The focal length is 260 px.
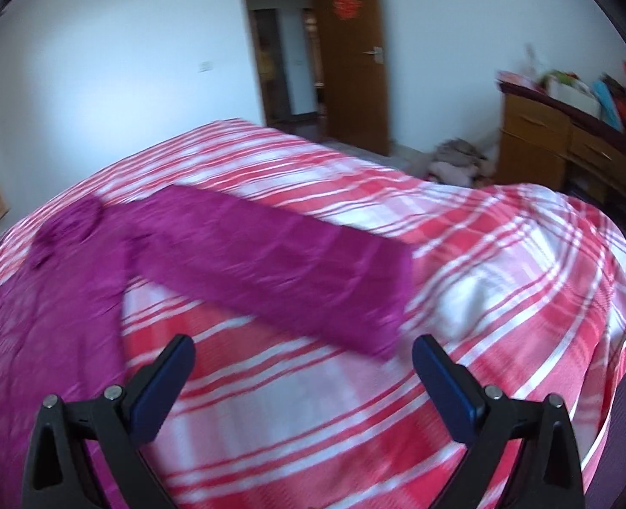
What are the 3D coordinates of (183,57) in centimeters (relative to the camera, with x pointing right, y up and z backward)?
(-103.1, 163.5, -153.5)

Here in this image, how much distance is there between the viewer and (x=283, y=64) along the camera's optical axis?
10.039 ft

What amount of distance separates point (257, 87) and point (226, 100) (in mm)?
308

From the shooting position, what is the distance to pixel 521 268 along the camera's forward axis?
172 mm

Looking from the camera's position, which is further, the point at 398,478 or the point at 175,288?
the point at 175,288

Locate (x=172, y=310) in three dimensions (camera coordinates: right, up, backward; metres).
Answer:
(-0.135, -0.054, -0.225)

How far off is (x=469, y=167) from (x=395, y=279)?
1372mm

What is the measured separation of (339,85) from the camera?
7.266 ft

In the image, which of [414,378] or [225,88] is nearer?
[414,378]

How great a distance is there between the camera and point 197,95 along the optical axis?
1778 mm

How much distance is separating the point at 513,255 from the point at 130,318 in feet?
1.233

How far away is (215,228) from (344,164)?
26.7cm

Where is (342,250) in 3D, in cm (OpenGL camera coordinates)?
(2.8, 0.4, -24.6)

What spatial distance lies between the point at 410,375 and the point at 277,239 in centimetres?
18.2

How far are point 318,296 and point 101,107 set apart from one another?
7.821 feet

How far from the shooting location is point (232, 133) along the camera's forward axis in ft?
2.713

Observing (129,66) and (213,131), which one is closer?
(213,131)

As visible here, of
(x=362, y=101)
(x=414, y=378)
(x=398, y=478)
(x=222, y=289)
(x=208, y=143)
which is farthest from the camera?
(x=362, y=101)

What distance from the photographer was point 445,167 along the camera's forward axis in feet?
3.985

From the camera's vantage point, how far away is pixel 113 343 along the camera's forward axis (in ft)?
0.654

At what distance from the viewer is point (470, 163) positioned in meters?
1.241

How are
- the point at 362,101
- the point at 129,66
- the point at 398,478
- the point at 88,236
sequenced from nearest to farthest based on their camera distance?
the point at 398,478, the point at 88,236, the point at 129,66, the point at 362,101

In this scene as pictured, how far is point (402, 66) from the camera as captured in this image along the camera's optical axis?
159.3cm
